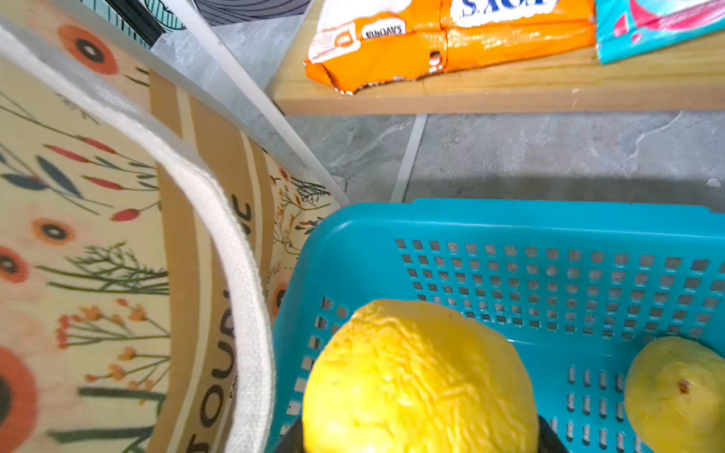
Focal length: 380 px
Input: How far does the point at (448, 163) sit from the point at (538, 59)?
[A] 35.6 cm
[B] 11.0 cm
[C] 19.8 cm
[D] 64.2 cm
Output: [C]
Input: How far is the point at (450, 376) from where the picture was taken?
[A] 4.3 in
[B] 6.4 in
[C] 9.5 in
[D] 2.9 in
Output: [D]
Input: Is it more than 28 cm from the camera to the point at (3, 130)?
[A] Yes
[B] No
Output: [B]
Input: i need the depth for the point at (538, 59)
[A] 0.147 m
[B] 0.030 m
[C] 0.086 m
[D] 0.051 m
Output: [A]
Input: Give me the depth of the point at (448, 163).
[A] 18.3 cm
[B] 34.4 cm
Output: [B]
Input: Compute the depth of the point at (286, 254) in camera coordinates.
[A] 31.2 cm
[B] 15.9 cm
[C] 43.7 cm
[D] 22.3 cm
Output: [A]
